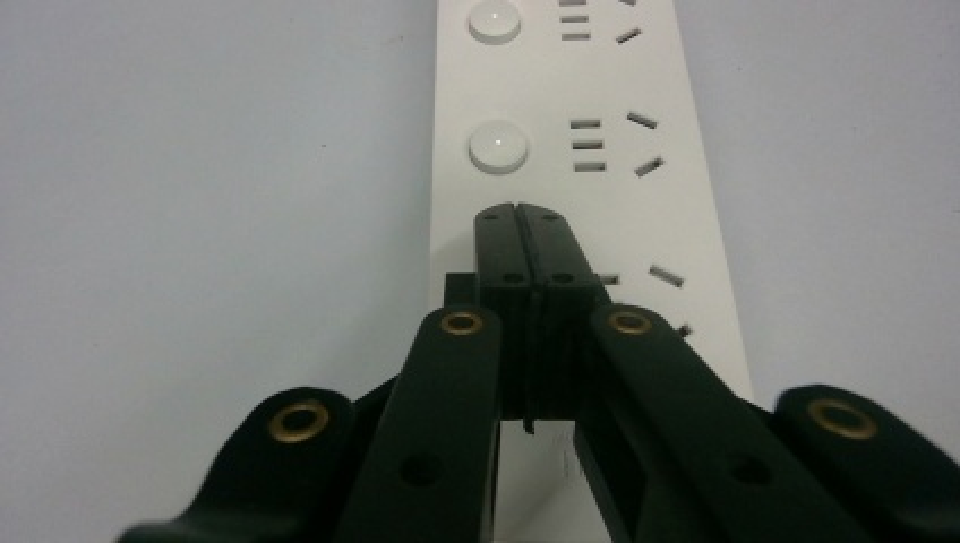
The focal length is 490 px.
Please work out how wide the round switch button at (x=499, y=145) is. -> 1.5 centimetres
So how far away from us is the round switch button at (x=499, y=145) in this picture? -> 12.8 centimetres
